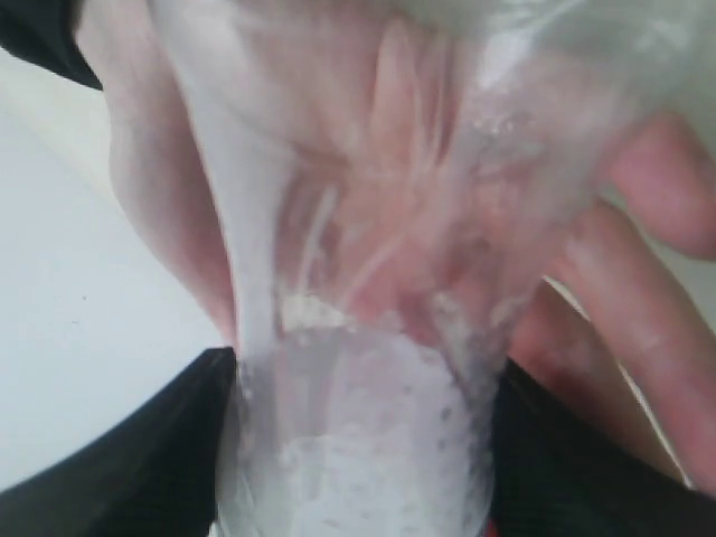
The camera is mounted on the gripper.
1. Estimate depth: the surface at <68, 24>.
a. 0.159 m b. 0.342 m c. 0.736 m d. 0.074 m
a
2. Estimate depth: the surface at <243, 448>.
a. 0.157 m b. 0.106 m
b
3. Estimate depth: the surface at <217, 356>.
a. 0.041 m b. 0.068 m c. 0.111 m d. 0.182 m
c
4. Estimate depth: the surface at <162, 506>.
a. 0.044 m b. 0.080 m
b
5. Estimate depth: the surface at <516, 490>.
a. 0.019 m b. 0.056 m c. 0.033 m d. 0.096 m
d
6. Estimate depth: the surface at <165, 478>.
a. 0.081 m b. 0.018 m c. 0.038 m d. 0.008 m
a
